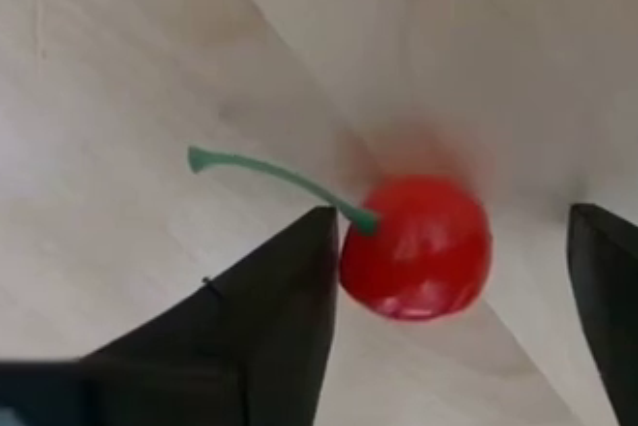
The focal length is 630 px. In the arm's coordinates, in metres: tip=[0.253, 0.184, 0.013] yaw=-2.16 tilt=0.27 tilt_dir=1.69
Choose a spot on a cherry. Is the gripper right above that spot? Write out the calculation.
Cherry: pixel (414, 248)
Going straight down, the gripper lands at: (455, 232)
Gap right in the image ≈ -0.007 m
Gap up in the image ≈ -0.001 m
Image right, in the arm's axes = (cos(yaw), sin(yaw)) = (cos(-2.16), sin(-2.16)) = (-0.556, -0.831)
Image up, in the arm's axes = (-sin(yaw), cos(yaw)) = (0.831, -0.556)
Move = gap right × image right + gap up × image up = -0.007 × (-0.556, -0.831) + (-0.001) × (0.831, -0.556) = (0.003, 0.006) m
Target = tip + move = (0.253, 0.184) + (0.003, 0.006) = (0.256, 0.190) m
Distance to move = √(0.003² + 0.006²) = 0.007 m
Lined up (within 0.02 m)? 0.007 < 0.02, so yes
